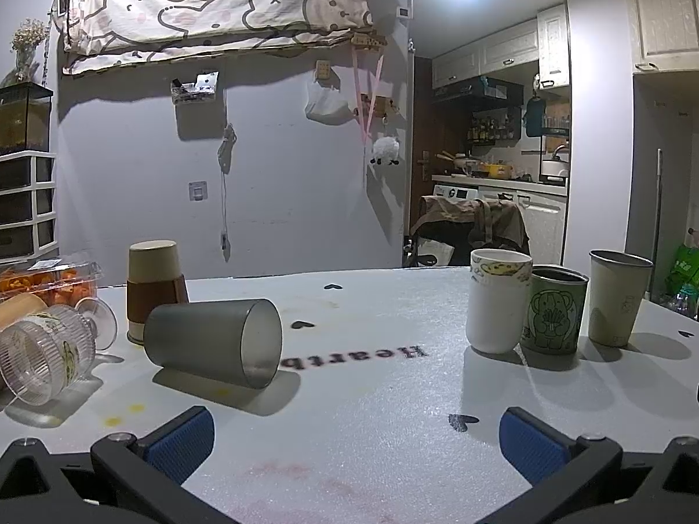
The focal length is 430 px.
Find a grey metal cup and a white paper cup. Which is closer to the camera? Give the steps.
Grey metal cup: at (220, 340), depth: about 33.0 cm
White paper cup: at (501, 275), depth: about 40.3 cm
Depths: 33.0 < 40.3
Answer: grey metal cup
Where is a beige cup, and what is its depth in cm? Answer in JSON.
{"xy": [156, 282], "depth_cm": 43.2}
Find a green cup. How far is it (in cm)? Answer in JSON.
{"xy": [559, 290], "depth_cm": 41.8}
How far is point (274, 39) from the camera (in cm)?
108.5
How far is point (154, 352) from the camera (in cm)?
36.1
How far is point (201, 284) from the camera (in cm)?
68.1
